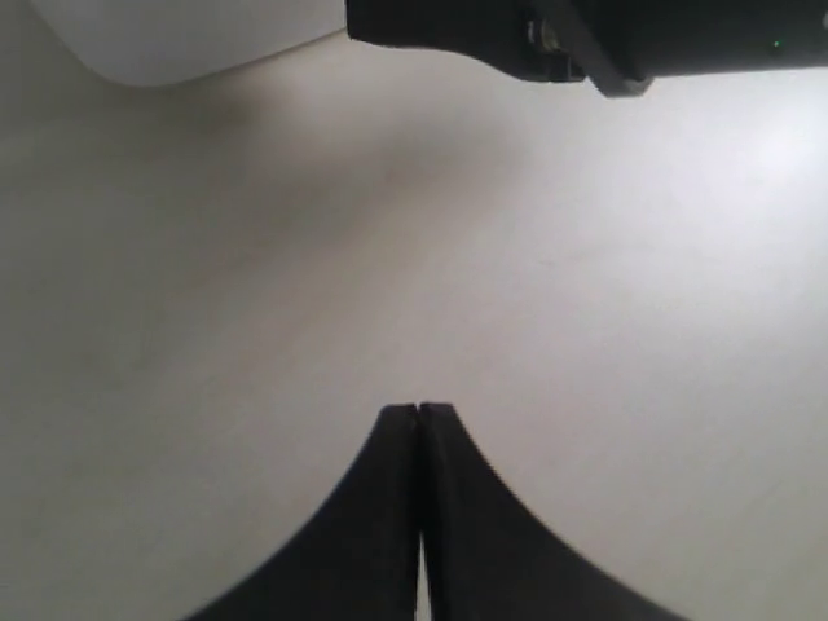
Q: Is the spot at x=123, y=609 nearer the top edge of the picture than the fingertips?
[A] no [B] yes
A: A
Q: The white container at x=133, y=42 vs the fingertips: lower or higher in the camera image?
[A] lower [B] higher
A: B
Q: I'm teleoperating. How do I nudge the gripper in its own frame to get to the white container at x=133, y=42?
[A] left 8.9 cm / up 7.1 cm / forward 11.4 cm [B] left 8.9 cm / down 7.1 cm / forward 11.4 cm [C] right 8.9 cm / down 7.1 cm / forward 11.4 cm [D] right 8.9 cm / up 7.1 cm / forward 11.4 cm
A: A
